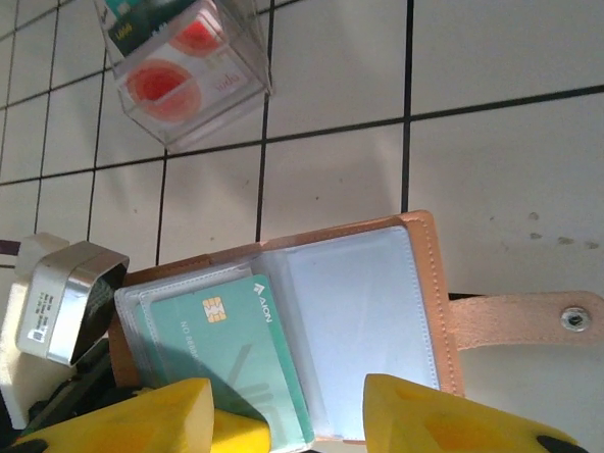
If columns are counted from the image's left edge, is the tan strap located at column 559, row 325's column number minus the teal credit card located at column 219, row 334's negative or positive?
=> Positive.
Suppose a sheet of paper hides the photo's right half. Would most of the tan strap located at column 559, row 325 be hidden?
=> Yes.
